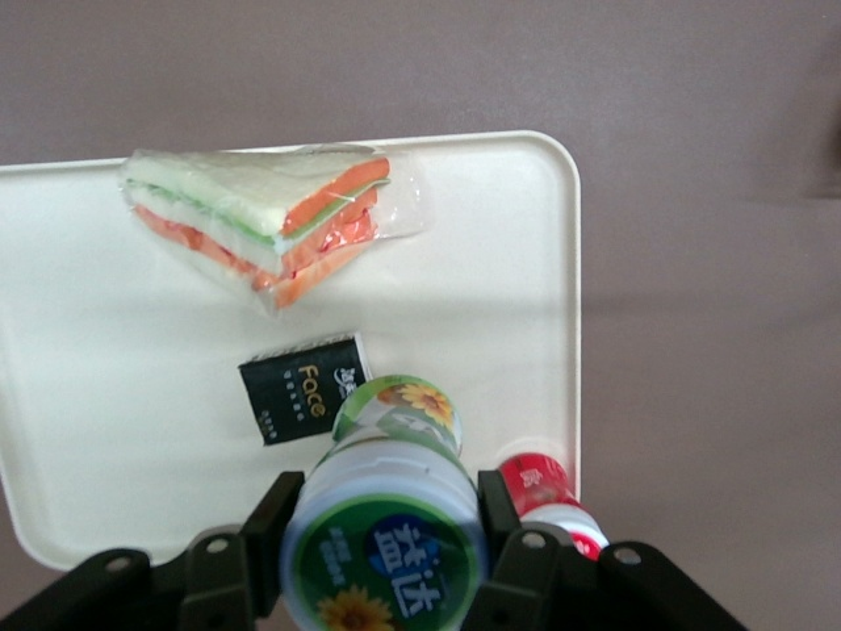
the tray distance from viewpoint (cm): 34
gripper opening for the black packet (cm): 7
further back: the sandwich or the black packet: black packet
